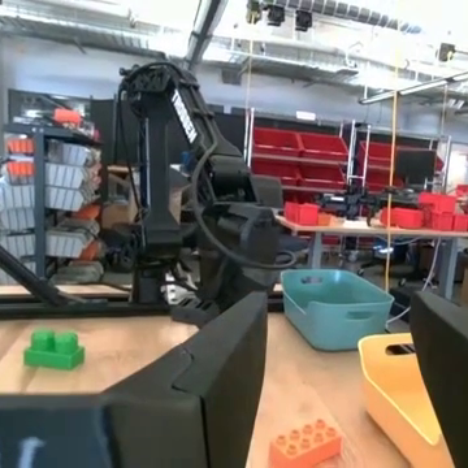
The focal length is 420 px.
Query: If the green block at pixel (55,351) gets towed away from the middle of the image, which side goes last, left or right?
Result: right
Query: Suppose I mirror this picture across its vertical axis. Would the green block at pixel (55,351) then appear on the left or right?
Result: right
